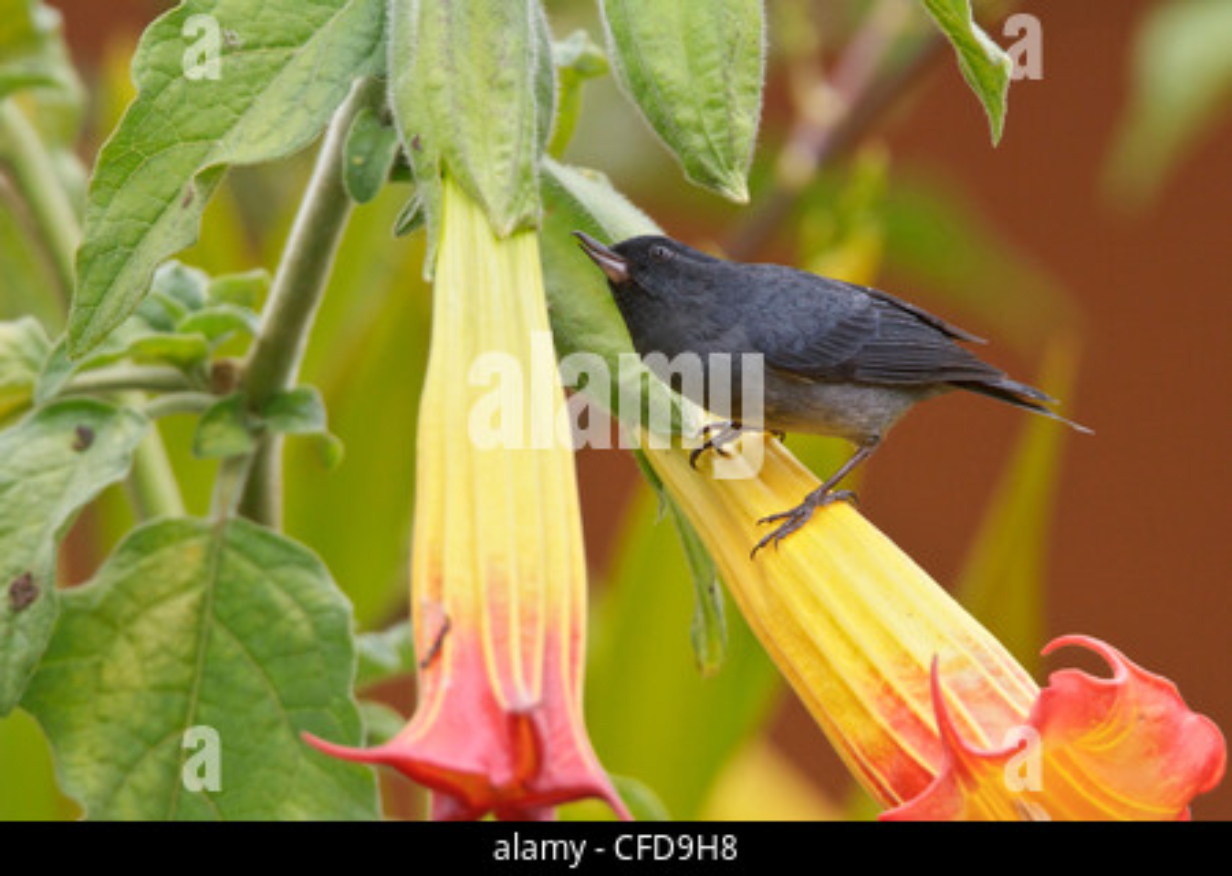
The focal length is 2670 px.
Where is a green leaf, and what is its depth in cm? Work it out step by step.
Position in the image: (209, 674)
Edge pixels: (50, 647), (357, 713)
Apparent size = sqrt((357 - 50)^2 + (713 - 647)^2) = 314 px
Real size ≈ 8.1 cm
Distance = focal length * real size / apparent size = 2670 * 8.1 / 314 = 68.9 cm
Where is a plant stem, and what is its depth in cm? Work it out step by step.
Position in the image: (299, 299)
Edge pixels: (245, 513), (365, 80)
Apparent size = sqrt((365 - 245)^2 + (513 - 80)^2) = 449 px
Real size ≈ 11.3 cm
Distance = focal length * real size / apparent size = 2670 * 11.3 / 449 = 67.2 cm
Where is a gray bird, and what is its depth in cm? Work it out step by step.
Position in the image: (800, 349)
Edge pixels: (576, 234), (1085, 431)
Apparent size = sqrt((1085 - 576)^2 + (431 - 234)^2) = 546 px
Real size ≈ 14.1 cm
Distance = focal length * real size / apparent size = 2670 * 14.1 / 546 = 69.0 cm
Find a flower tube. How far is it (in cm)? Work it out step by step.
Position in the image: (496, 546)
Edge pixels: (447, 179), (502, 814)
Apparent size = sqrt((502 - 447)^2 + (814 - 179)^2) = 637 px
Real size ≈ 13.2 cm
Distance = focal length * real size / apparent size = 2670 * 13.2 / 637 = 55.3 cm
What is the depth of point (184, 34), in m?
0.592
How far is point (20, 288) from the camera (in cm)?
89.3
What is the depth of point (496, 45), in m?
0.600
